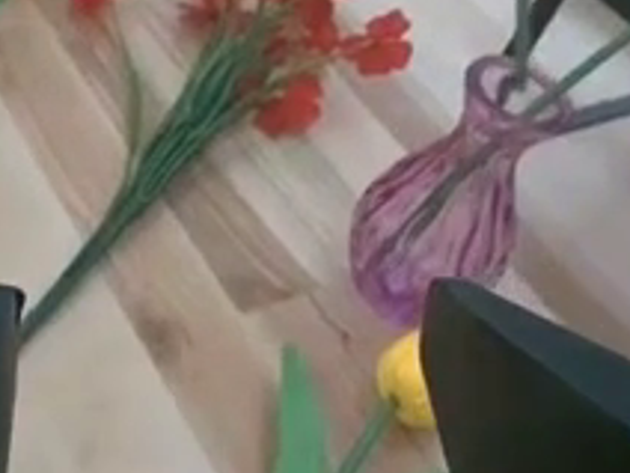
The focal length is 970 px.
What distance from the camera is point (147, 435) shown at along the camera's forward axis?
1.099 ft

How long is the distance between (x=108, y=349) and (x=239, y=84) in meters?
0.156

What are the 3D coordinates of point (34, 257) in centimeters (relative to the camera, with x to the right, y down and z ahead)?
(-11.0, 0.9, 36.7)

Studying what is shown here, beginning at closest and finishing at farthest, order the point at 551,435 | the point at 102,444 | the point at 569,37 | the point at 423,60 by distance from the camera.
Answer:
1. the point at 551,435
2. the point at 102,444
3. the point at 423,60
4. the point at 569,37

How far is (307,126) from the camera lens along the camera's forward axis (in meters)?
0.466

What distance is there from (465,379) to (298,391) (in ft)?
0.864

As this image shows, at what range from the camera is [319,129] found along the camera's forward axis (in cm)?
47.4

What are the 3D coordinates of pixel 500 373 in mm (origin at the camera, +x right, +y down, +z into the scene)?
(16, 12, 94)

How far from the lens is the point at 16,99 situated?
0.419 metres

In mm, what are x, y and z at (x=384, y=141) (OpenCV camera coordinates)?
(32, -47, 482)

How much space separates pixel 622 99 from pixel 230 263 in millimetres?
278

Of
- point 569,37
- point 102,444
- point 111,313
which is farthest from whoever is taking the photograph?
point 569,37

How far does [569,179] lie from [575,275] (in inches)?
2.58

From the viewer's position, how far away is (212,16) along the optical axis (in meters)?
0.494

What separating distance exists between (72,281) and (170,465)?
8.1 cm

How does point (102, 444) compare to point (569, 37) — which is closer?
point (102, 444)

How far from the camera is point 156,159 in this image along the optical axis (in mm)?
411

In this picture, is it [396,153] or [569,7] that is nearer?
[396,153]

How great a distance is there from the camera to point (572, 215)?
0.488 metres

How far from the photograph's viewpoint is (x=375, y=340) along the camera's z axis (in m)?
0.398

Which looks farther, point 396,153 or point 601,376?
point 396,153

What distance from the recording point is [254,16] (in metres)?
0.476

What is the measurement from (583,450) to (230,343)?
296 mm
